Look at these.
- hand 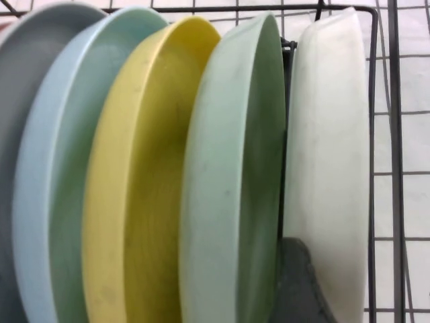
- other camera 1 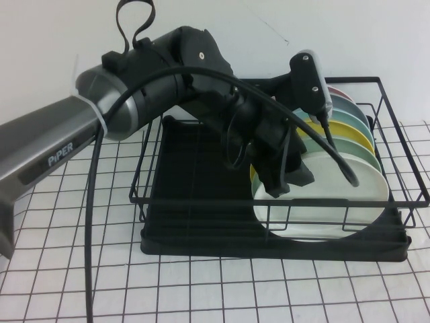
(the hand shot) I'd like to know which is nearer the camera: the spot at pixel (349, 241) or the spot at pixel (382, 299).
The spot at pixel (349, 241).
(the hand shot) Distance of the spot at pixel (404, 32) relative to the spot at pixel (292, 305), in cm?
35.1 centimeters.
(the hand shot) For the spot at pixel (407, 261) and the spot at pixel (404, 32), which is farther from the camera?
The spot at pixel (404, 32).
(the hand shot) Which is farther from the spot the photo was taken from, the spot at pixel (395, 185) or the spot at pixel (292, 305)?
The spot at pixel (395, 185).
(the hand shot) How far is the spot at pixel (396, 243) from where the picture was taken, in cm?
30.1 centimeters.
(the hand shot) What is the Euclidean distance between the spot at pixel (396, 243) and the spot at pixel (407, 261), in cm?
1.4 centimeters.
